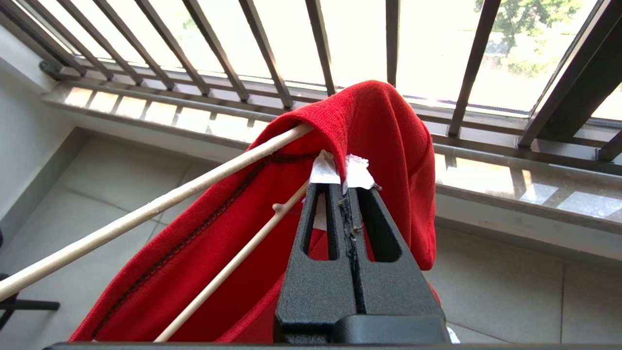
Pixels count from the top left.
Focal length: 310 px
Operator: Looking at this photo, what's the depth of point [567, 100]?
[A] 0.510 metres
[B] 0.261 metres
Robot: A
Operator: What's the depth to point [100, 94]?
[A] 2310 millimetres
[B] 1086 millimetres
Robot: B
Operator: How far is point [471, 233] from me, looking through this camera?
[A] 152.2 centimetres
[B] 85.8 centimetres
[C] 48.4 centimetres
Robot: B
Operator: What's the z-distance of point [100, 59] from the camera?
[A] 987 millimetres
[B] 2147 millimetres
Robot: A
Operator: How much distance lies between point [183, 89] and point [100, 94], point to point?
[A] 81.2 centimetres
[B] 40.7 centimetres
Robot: B
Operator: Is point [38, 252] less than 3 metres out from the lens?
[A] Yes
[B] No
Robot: A
